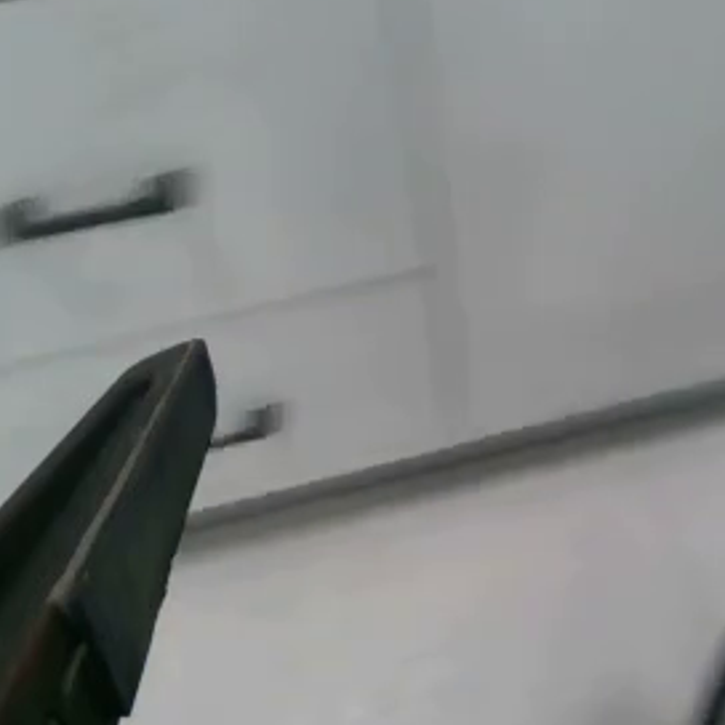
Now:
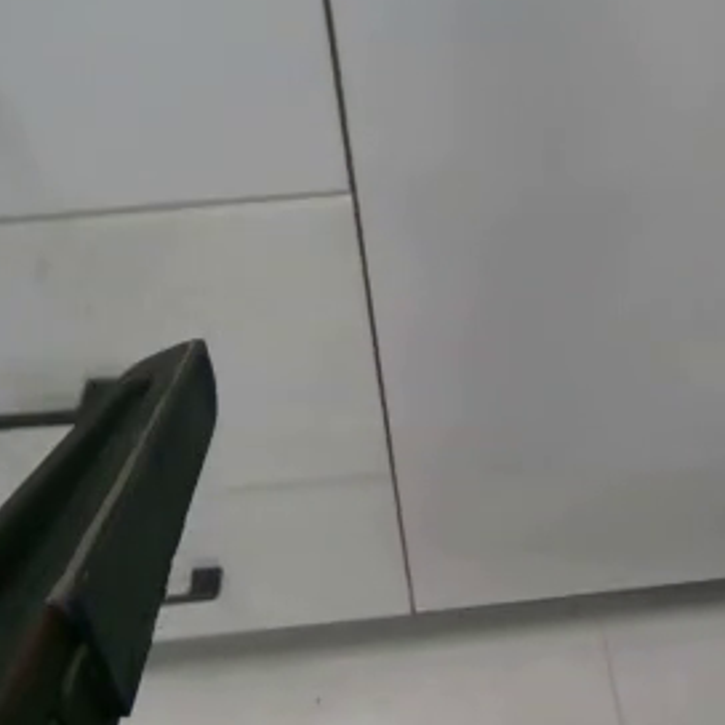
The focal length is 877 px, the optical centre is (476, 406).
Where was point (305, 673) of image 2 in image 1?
[347, 535]
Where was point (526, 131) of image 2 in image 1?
out of view
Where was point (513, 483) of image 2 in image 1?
[536, 276]
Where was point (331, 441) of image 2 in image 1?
[368, 239]
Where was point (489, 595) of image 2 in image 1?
[518, 417]
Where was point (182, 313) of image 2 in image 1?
[227, 96]
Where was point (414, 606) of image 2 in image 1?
[448, 440]
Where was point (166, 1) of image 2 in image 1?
out of view
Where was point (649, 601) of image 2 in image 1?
[660, 422]
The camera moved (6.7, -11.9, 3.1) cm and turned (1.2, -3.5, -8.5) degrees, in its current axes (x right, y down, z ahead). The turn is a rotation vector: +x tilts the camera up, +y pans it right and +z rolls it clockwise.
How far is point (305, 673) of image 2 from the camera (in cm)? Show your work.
In image 1: (347, 535)
Lens distortion: small
Corrected for the turn = (347, 535) rotated by (-1.2, 3.5, 8.5) degrees = (382, 536)
Shift in y = 536 - 673 = -137 px
Pixels from centre = 536 - 406 = 130 px
Depth = (focal length · move down - pixels from centre · move ahead) / shift = (877 · (-11.9) - 130 · 3.1) / (-137) = (-10436.3 - 403) / (-137) = -10839.3 / (-137) = 79.1 cm
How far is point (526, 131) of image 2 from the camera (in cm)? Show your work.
In image 1: out of view, so can't triangulate
Estimated depth ≈ 36.7 cm
